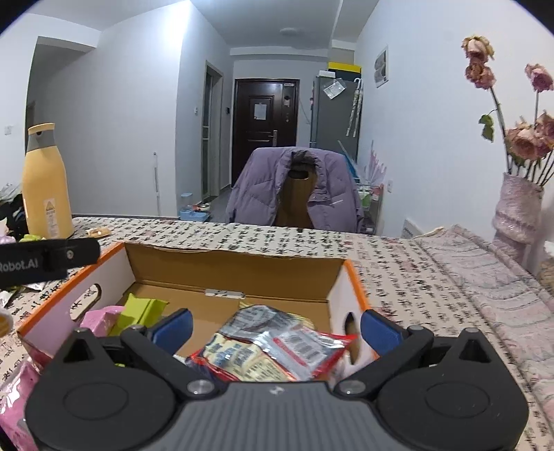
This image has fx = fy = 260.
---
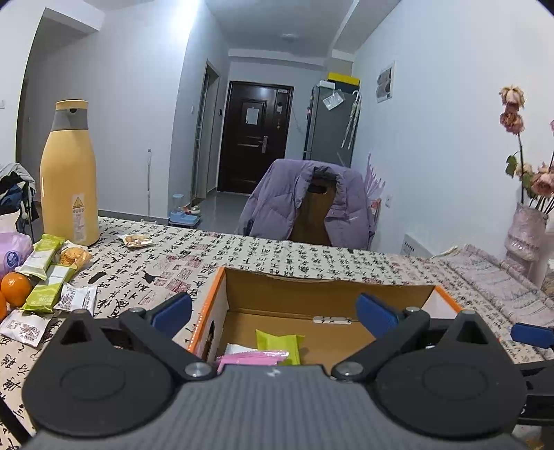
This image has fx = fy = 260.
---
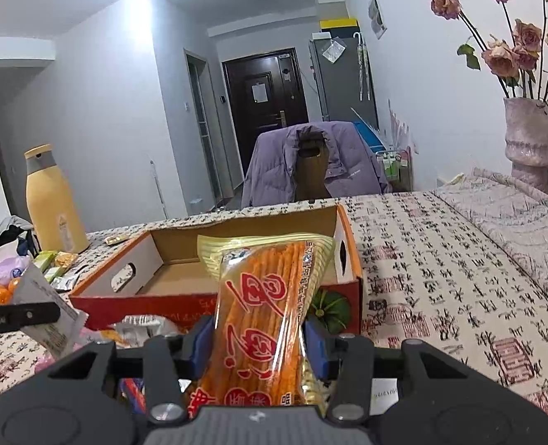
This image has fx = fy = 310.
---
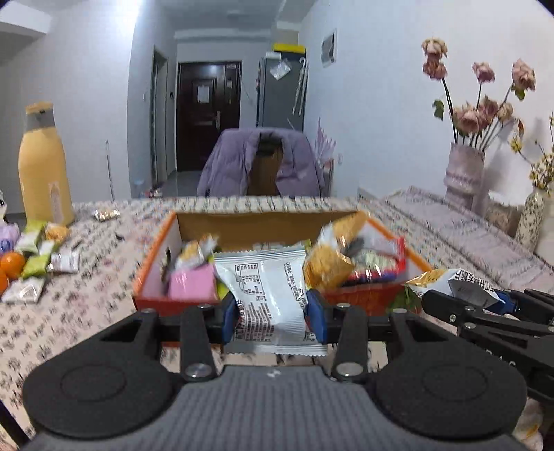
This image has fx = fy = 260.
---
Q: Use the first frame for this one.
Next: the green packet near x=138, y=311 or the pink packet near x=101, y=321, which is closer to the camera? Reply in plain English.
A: The nearer to the camera, of the green packet near x=138, y=311 and the pink packet near x=101, y=321, is the pink packet.
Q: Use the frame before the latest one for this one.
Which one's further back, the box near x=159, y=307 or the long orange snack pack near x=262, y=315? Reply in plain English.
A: Of the box near x=159, y=307 and the long orange snack pack near x=262, y=315, the one sitting further away is the box.
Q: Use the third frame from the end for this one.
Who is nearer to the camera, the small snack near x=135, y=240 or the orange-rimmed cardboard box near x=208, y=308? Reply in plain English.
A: In the comparison between the small snack near x=135, y=240 and the orange-rimmed cardboard box near x=208, y=308, the closer to the camera is the orange-rimmed cardboard box.
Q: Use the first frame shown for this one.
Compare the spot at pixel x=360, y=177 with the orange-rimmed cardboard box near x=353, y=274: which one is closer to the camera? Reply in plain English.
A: Weighing the spot at pixel x=360, y=177 against the orange-rimmed cardboard box near x=353, y=274 for camera distance, the nearer is the orange-rimmed cardboard box near x=353, y=274.
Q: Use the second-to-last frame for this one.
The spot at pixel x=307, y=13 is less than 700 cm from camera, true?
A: yes
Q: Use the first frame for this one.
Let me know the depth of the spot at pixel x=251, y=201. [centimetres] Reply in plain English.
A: The distance between the lens and the spot at pixel x=251, y=201 is 114.6 cm.
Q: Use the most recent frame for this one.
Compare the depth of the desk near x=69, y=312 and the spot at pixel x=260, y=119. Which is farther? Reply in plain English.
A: Between the desk near x=69, y=312 and the spot at pixel x=260, y=119, the one lying at greater depth is the spot at pixel x=260, y=119.
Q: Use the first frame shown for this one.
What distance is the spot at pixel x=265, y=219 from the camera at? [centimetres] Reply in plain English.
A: The distance between the lens and the spot at pixel x=265, y=219 is 115.9 cm.
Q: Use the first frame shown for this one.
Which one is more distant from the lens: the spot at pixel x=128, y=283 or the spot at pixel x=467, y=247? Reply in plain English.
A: Measured from the camera, the farther of the spot at pixel x=128, y=283 and the spot at pixel x=467, y=247 is the spot at pixel x=467, y=247.
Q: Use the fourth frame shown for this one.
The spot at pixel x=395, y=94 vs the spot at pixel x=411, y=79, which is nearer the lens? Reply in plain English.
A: Comparing how far the spot at pixel x=395, y=94 and the spot at pixel x=411, y=79 are from the camera, the nearer is the spot at pixel x=411, y=79.
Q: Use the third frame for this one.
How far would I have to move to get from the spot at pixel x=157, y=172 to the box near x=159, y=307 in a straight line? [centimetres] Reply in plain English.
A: A string stretched from the spot at pixel x=157, y=172 to the box near x=159, y=307 would measure 286.1 cm.
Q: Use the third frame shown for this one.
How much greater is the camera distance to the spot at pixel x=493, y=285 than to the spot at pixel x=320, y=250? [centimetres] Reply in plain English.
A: Compared with the spot at pixel x=320, y=250, the spot at pixel x=493, y=285 is farther from the lens by 13.5 cm.
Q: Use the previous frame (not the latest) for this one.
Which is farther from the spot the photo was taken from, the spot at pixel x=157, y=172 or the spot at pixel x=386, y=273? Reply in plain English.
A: Given the spot at pixel x=157, y=172 and the spot at pixel x=386, y=273, the farther one from the lens is the spot at pixel x=157, y=172.
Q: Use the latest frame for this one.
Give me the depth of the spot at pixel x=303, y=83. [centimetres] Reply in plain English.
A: Seen from the camera, the spot at pixel x=303, y=83 lies at a depth of 276.0 cm.
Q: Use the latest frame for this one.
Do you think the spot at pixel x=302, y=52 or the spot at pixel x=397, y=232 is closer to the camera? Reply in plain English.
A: Of the spot at pixel x=397, y=232 and the spot at pixel x=302, y=52, the one nearer the lens is the spot at pixel x=397, y=232.
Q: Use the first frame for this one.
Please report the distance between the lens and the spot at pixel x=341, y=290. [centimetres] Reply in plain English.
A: The camera is separated from the spot at pixel x=341, y=290 by 31.1 cm.
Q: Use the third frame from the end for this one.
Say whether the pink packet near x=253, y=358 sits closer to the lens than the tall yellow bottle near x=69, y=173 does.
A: yes
